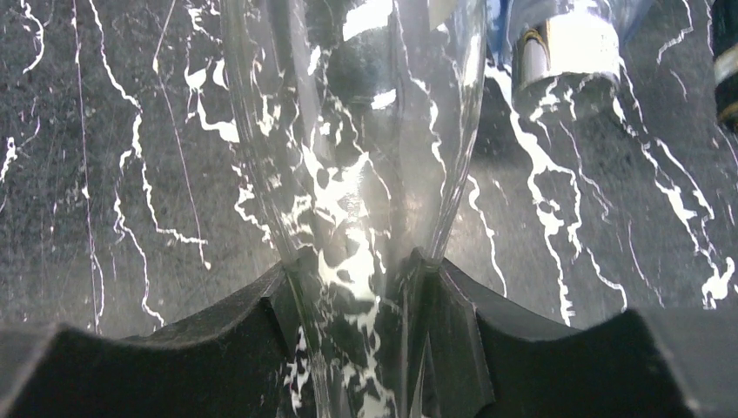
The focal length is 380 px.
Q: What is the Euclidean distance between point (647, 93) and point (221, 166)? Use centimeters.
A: ~20.9 cm.
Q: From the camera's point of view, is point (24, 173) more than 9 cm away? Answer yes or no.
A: Yes.
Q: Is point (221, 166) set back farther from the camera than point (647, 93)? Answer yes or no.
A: No.
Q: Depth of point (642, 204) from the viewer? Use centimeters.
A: ~17.4 cm.
